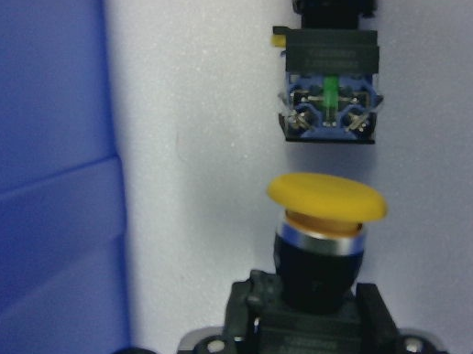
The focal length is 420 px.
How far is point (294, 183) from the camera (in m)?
0.144
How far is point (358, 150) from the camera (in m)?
0.183
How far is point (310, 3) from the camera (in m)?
0.149
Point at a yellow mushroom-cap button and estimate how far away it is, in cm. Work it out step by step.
Position in the image: (323, 196)
Edge pixels: (267, 187), (386, 206)
Span in pixels = √((386 − 267)² + (206 − 187)²) = 121 px
Actual span ≈ 4.0 cm
Distance = focal length × actual span / span in pixels = 420 × 4.0 / 121 = 13.9 cm
